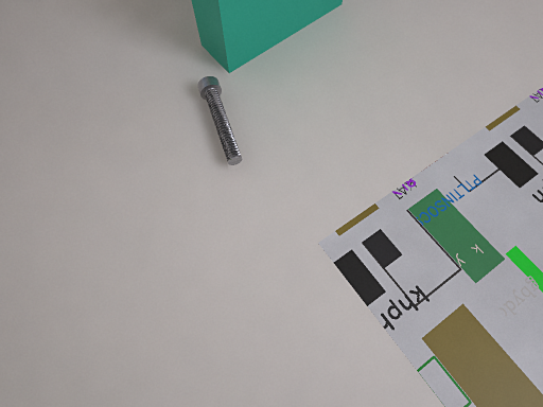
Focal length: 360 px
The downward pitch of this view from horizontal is 67°.
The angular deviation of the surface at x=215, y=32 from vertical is 0°.
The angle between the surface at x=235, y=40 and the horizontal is 90°.
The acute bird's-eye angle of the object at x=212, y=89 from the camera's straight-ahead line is 19°.
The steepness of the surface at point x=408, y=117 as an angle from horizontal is 0°.
